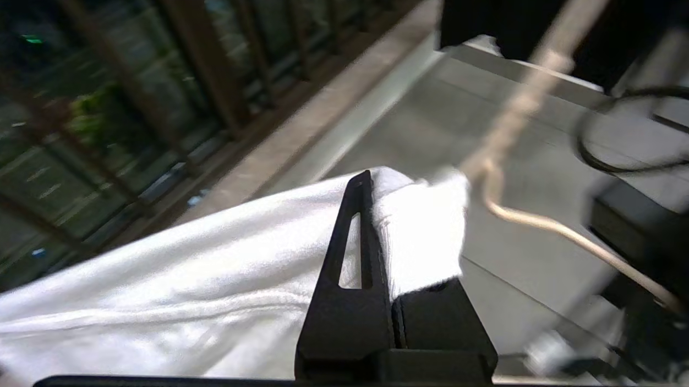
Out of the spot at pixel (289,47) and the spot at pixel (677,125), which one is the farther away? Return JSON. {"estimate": "spot at pixel (677,125)"}
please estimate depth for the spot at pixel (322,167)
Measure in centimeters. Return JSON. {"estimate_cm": 109.4}
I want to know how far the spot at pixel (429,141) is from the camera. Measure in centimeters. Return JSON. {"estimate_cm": 122.3}
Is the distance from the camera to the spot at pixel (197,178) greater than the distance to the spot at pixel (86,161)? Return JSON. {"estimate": true}
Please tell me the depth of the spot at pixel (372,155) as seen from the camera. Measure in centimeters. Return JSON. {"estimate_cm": 120.6}
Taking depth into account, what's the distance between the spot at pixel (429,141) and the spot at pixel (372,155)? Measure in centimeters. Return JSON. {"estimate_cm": 20.3}
